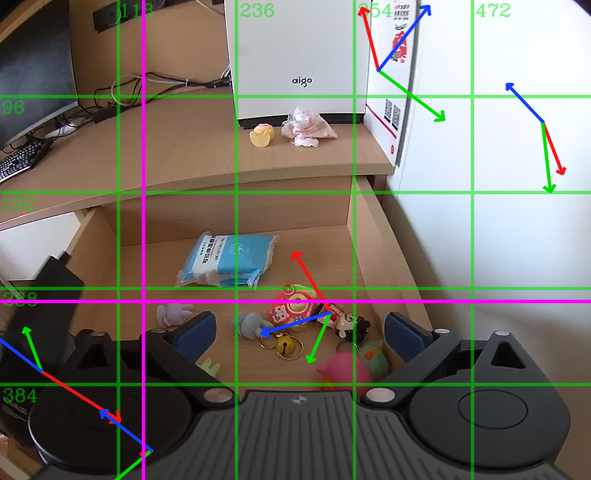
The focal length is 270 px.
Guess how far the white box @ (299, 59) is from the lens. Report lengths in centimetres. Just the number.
36.4
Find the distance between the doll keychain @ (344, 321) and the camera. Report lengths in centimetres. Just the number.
31.5
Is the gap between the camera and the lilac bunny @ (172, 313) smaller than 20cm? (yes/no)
no
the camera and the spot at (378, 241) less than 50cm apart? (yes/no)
yes
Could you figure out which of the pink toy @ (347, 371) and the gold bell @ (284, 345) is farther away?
gold bell
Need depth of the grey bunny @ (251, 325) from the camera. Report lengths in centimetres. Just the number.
32.4
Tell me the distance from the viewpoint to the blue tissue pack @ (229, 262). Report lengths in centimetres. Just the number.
36.5
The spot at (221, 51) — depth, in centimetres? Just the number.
66.3
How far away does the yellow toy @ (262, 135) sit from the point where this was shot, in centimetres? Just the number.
40.8
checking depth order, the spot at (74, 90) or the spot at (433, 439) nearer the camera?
spot at (433, 439)
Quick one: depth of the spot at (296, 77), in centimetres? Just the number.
38.8
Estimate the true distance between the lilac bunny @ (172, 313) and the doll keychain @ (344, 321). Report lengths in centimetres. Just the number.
22.0
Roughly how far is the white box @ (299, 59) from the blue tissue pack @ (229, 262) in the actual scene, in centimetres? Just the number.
33.4
